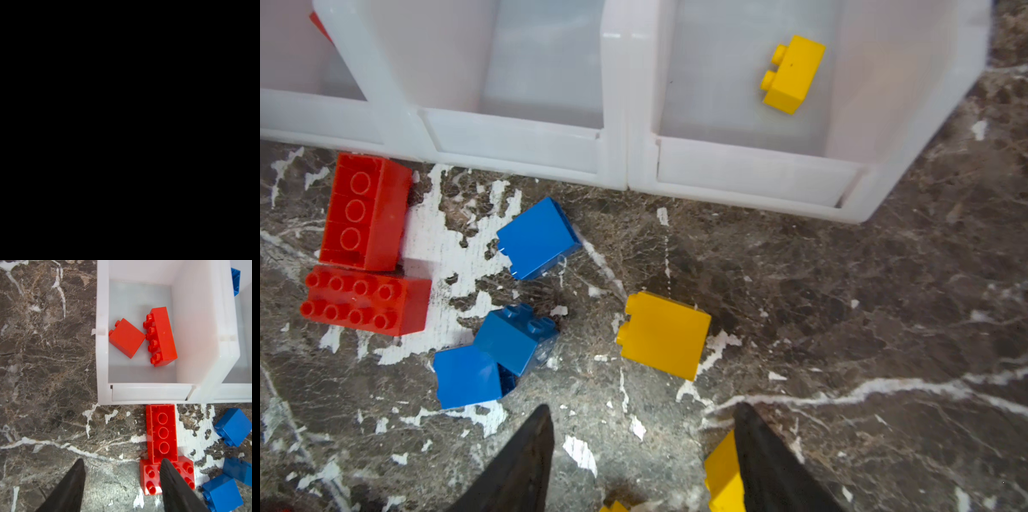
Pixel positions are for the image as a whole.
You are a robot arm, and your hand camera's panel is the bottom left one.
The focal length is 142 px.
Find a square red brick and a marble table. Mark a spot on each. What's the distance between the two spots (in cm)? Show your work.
Square red brick: pixel (126, 338), depth ~ 18.4 cm
Marble table: pixel (12, 369), depth ~ 17.9 cm
Offset across the image ~ 14.8 cm
Depth offset = 18.4 - 17.9 = 0.5 cm
Distance = sqrt(offset across the image**2 + depth offset**2) = sqrt(14.8**2 + 0.5**2) = 14.8 cm
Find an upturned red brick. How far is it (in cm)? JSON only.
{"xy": [162, 432], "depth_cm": 17.5}
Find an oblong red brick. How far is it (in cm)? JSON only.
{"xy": [161, 336], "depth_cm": 17.4}
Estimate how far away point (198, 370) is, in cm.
15.6
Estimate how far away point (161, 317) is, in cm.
17.6
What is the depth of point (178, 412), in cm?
20.1
